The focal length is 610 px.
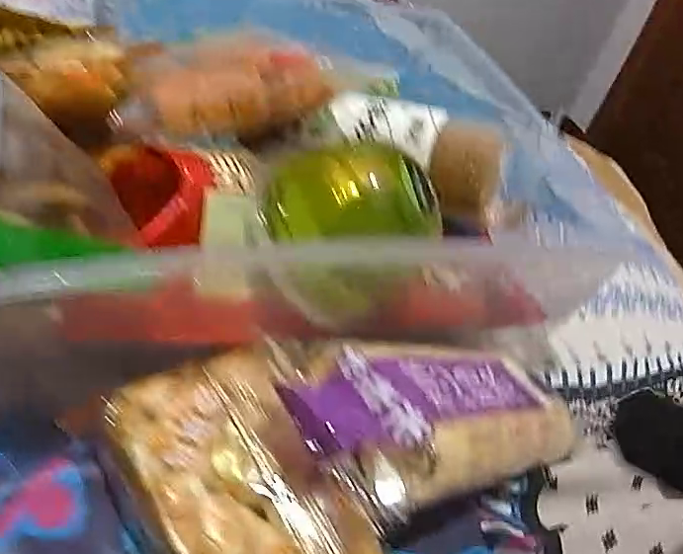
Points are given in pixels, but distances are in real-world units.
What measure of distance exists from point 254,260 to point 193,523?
0.059 meters

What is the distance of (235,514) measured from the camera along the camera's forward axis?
0.397ft

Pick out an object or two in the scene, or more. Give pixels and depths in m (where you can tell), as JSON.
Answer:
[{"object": "clear plastic bin", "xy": [37, 285]}, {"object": "green round tub", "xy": [346, 197], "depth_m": 0.162}, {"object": "flat cracker pack", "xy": [241, 532], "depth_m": 0.119}, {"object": "purple-labelled cracker pack", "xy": [411, 413], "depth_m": 0.126}]

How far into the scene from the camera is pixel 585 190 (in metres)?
0.216

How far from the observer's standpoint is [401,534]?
161mm

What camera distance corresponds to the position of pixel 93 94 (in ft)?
0.539

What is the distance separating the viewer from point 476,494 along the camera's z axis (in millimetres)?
179

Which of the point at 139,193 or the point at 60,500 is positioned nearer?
the point at 60,500

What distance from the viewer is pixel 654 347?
0.903ft

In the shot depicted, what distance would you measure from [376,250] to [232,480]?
0.210ft

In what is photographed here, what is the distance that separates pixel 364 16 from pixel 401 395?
7.94 inches

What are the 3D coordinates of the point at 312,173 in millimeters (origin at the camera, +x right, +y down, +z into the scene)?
(-7, -29, 167)

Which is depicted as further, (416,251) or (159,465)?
(416,251)

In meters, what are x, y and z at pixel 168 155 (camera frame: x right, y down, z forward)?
(-0.047, -0.035, 0.164)

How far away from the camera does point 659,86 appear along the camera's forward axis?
1.808m

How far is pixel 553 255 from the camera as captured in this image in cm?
17.7

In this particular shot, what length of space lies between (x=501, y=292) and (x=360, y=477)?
0.295ft

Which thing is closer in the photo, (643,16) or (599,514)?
(599,514)
